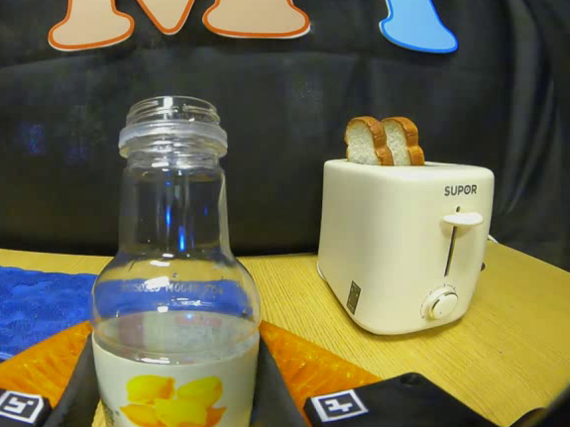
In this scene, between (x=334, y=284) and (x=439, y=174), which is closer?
(x=439, y=174)

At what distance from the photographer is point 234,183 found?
435 mm

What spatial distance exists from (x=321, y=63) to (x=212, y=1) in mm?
183

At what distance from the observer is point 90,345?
91mm

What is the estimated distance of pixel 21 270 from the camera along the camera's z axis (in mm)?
265

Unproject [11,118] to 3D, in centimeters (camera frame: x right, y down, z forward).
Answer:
(-39.1, -15.7, 31.2)

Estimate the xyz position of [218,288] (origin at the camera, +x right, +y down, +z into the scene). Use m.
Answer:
(-0.020, 0.027, 0.096)

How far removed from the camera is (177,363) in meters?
0.081

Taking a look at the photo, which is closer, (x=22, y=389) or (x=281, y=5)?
(x=22, y=389)

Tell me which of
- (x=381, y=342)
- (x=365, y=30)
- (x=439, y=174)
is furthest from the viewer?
(x=365, y=30)

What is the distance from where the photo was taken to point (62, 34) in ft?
0.952

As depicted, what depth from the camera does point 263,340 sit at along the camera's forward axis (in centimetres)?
11.9

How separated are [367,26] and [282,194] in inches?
12.89

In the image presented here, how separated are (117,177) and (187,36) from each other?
0.819 feet

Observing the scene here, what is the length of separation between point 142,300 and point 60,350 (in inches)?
1.71

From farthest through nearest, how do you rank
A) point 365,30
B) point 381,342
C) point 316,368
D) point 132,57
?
point 365,30 > point 132,57 > point 381,342 > point 316,368

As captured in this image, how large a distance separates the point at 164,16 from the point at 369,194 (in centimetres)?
36.2

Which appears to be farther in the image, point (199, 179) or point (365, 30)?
point (365, 30)

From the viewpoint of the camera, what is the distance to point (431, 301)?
0.251 m

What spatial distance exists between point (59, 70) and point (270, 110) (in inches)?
12.17

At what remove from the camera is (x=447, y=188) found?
231 millimetres

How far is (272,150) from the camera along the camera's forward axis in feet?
1.402

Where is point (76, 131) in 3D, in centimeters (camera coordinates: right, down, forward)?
(-28.2, -12.9, 35.2)
